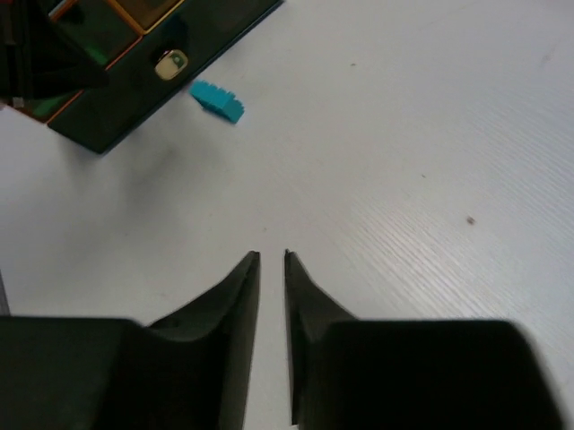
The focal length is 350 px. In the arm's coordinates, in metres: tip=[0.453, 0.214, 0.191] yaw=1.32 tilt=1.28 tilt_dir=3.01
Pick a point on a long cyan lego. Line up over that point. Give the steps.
Long cyan lego: pixel (218, 100)
Where the gripper would land: (354, 309)
Offset right in the image ≈ -0.132 m
Offset up in the image ≈ 0.229 m
Image right, in the arm's axes = (cos(yaw), sin(yaw)) = (cos(1.32), sin(1.32)) = (0.248, 0.969)
Image up, in the arm's axes = (-sin(yaw), cos(yaw)) = (-0.969, 0.248)
Move = offset right * image right + offset up * image up = -0.132 * (0.248, 0.969) + 0.229 * (-0.969, 0.248) = (-0.255, -0.071) m
New position = tip + move = (0.453, 0.214) + (-0.255, -0.071) = (0.198, 0.143) m
Length of the move = sqrt((-0.255)^2 + (-0.071)^2) = 0.265 m
Lined up before the move (within 0.02 m)? 0.265 >= 0.02, so no
